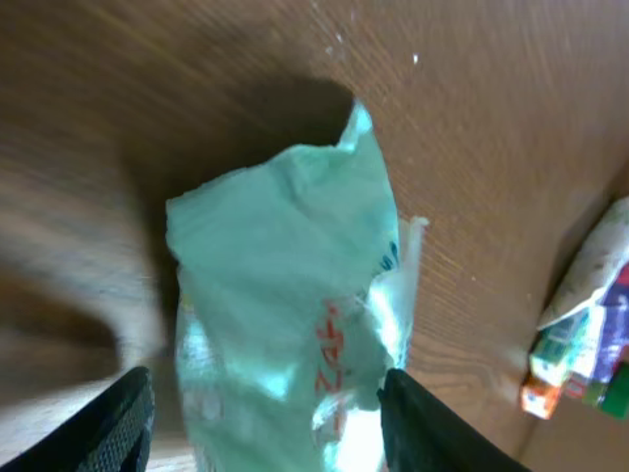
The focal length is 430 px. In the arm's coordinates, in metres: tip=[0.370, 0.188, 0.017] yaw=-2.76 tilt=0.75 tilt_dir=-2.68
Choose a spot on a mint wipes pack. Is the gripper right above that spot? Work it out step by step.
Mint wipes pack: at (295, 249)
Spot straight below the gripper: (262, 390)
Error right in the picture ~ 0.011 m
Error up in the picture ~ 0.030 m
Picture right, in the arm's axes = (cos(yaw), sin(yaw)) = (cos(-2.76), sin(-2.76)) = (-0.928, -0.372)
Picture up, in the arm's axes = (-sin(yaw), cos(yaw)) = (0.372, -0.928)
Move = error right * picture right + error up * picture up = 0.011 * (-0.928, -0.372) + 0.030 * (0.372, -0.928) = (0.001, -0.032) m
Goal = tip + move = (0.370, 0.188) + (0.001, -0.032) = (0.371, 0.156) m
Distance to move = sqrt(0.001**2 + (-0.032)**2) = 0.032 m
Lined up (within 0.02 m)? 0.032 >= 0.02, so no
